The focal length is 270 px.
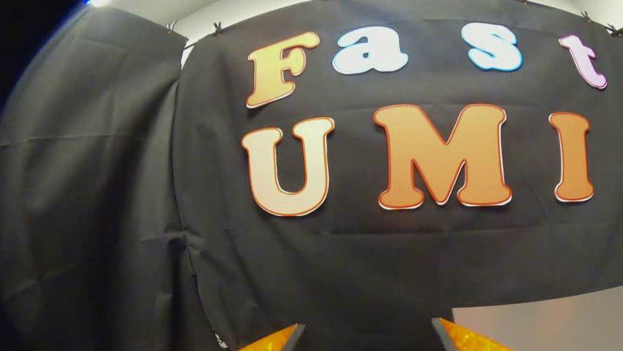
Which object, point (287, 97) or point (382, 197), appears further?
point (287, 97)

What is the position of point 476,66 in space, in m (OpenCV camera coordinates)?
(0.466, -0.416, 0.641)

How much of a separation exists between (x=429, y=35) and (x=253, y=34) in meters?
0.694

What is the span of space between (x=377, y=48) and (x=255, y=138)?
1.719ft

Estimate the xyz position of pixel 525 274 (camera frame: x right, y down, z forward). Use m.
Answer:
(0.601, 0.302, 0.525)

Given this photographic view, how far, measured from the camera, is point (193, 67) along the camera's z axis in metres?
1.006

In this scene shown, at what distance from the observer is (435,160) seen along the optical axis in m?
0.652

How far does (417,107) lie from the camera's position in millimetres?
680

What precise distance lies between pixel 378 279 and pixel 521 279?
1.434 feet

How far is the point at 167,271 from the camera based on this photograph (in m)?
0.779

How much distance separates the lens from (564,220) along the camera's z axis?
1.605ft

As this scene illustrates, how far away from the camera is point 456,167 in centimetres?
63.1

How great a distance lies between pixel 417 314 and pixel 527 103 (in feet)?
2.656

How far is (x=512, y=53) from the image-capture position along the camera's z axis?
1.946 feet

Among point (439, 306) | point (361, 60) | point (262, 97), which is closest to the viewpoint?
point (439, 306)

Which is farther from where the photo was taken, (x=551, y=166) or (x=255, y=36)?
(x=255, y=36)

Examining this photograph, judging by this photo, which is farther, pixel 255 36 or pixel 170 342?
pixel 255 36

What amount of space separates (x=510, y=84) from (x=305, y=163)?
68.1cm

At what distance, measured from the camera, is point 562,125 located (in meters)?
0.508

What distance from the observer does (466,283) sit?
59.7 cm

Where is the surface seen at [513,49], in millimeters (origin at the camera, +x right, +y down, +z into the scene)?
(603, -526, 592)

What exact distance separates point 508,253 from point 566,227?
0.213 metres

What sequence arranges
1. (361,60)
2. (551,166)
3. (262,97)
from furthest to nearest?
(262,97) → (361,60) → (551,166)
